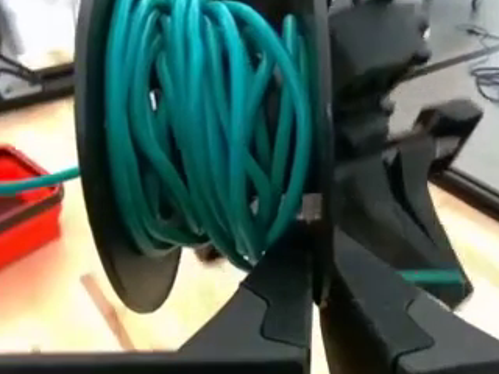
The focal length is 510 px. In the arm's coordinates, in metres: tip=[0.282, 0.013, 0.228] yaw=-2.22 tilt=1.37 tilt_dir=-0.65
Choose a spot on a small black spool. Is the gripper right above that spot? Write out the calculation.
Small black spool: pixel (142, 275)
Where the gripper would land: (316, 244)
Gap right in the image ≈ -0.038 m
Gap up in the image ≈ -0.003 m
Image right, in the arm's axes = (cos(yaw), sin(yaw)) = (cos(-2.22), sin(-2.22)) = (-0.605, -0.797)
Image up, in the arm's axes = (-sin(yaw), cos(yaw)) = (0.797, -0.605)
Move = gap right × image right + gap up × image up = -0.038 × (-0.605, -0.797) + (-0.003) × (0.797, -0.605) = (0.021, 0.032) m
Target = tip + move = (0.282, 0.013) + (0.021, 0.032) = (0.303, 0.045) m
Distance to move = √(0.021² + 0.032²) = 0.038 m
Lined up (within 0.02 m)? 0.038 ≥ 0.02, so no
